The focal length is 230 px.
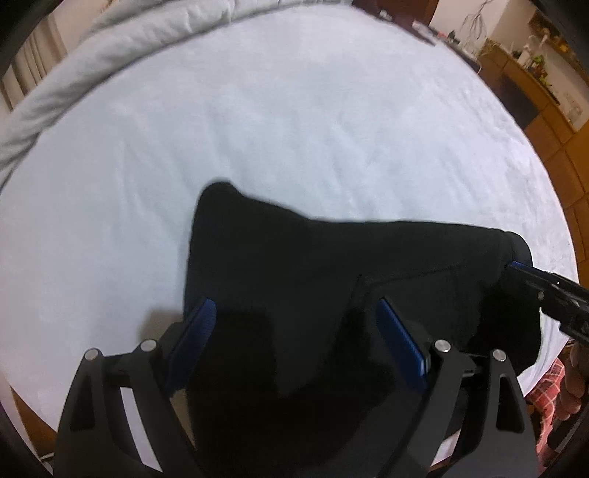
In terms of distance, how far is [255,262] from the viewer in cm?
13.3

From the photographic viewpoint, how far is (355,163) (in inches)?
8.65

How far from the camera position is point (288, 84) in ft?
0.862

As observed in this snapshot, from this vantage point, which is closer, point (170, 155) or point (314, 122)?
point (170, 155)

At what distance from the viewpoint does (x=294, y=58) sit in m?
0.303

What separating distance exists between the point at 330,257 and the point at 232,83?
11.29 inches

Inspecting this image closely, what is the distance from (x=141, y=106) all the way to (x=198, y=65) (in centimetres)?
13.4

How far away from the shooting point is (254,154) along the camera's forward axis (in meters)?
0.204

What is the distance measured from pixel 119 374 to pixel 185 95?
0.318 meters

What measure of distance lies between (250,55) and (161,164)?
0.958 ft

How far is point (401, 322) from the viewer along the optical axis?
3.34 inches

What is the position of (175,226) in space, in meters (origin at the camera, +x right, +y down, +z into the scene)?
(-0.096, -0.017, 0.166)

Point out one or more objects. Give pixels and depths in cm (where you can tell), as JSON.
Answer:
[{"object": "rolled grey duvet", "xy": [92, 74]}, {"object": "white bed sheet", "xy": [258, 110], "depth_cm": 23.1}]

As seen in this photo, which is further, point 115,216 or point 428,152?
point 428,152

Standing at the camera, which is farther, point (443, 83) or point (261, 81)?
point (443, 83)

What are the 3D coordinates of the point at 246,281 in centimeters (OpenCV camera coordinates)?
(-2.8, 2.0, 12.9)

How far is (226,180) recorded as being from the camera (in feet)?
0.618

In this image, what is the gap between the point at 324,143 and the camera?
8.82 inches
